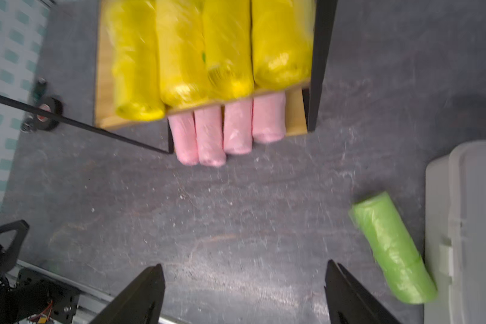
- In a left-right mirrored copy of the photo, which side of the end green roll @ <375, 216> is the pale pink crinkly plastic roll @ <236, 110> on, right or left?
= right
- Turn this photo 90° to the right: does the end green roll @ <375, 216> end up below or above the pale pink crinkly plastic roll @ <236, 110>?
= below
